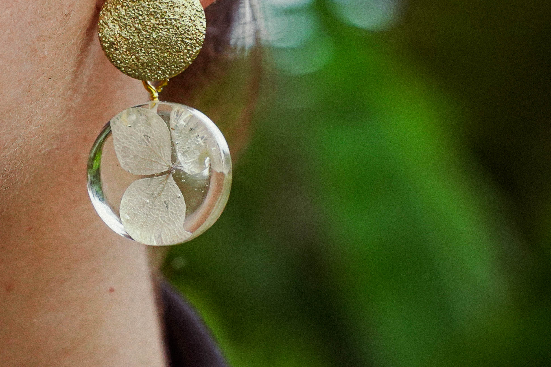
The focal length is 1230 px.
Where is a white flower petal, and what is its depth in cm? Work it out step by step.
Location: (154, 211)
Edges: (140, 179), (169, 244)
Apparent size = √((169 − 140)² + (244 − 179)²) = 71 px
True size ≈ 1.2 cm
Depth = focal length × true size / apparent size = 1230 × 1.2 / 71 = 20.8 cm
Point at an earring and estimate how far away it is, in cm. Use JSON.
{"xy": [157, 135], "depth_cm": 20.6}
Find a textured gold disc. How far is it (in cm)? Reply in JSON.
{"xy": [151, 27], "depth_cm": 20.1}
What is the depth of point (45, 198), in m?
0.215
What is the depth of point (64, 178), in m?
0.216
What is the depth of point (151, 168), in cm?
20.5
